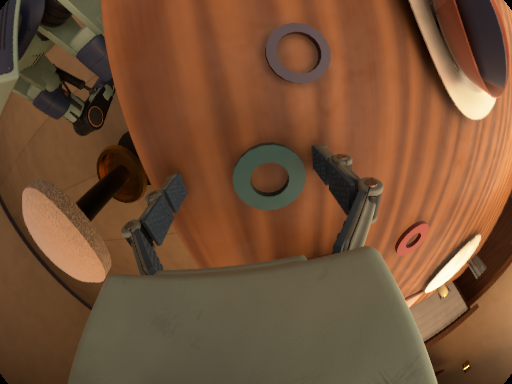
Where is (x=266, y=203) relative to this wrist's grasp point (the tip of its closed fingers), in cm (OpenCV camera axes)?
(2.0, 2.9, 1.6)

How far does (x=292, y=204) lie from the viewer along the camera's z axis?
197mm

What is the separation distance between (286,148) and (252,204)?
0.064 m

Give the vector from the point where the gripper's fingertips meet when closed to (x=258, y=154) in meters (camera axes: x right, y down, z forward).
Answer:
(0.012, -0.014, -0.011)

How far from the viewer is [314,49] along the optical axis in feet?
0.388

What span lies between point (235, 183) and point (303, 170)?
0.208 ft

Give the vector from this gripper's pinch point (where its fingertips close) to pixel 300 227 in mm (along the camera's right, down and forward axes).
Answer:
(62, 59, 46)

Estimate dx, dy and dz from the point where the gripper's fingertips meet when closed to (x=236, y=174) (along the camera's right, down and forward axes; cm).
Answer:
(-0.8, 0.2, -0.1)

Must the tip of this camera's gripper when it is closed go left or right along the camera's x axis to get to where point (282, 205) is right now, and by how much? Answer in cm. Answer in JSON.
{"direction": "right", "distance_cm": 3.6}

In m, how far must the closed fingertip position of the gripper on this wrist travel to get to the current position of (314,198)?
0.080

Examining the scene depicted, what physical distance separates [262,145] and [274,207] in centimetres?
6.5

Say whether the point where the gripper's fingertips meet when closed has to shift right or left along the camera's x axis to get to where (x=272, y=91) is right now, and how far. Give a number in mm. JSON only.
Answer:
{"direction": "right", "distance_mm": 23}

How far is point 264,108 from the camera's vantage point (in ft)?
0.477

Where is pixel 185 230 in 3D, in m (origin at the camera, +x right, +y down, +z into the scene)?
(-0.084, 0.046, 0.213)

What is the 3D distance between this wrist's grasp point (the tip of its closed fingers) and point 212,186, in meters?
0.038

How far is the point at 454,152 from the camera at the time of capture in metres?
0.162

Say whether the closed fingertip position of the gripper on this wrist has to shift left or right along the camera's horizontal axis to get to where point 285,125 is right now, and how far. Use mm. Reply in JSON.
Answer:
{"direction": "right", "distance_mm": 35}

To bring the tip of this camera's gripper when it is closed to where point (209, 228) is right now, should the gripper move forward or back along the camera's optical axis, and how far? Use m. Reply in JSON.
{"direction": "forward", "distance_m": 0.042}

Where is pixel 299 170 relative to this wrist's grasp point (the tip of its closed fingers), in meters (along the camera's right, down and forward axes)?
(0.049, -0.002, -0.002)

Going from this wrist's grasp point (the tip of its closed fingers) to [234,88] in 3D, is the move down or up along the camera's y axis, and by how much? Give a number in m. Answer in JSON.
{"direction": "up", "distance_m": 0.066}
